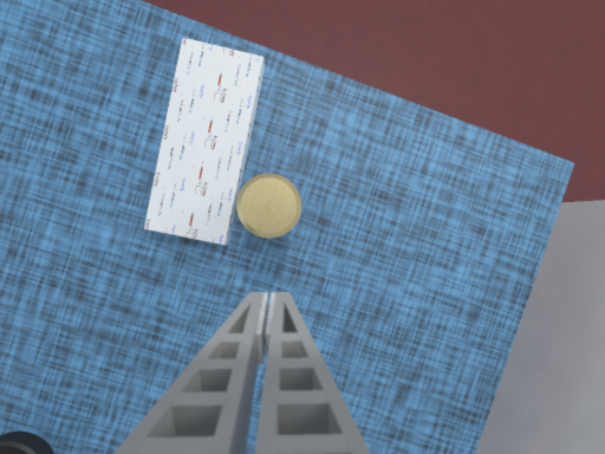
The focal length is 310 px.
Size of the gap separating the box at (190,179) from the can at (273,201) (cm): 2.0 cm
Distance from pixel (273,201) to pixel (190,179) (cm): 14.8 cm
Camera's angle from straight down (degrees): 4 degrees
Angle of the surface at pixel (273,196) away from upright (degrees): 90 degrees
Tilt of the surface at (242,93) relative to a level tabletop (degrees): 0 degrees
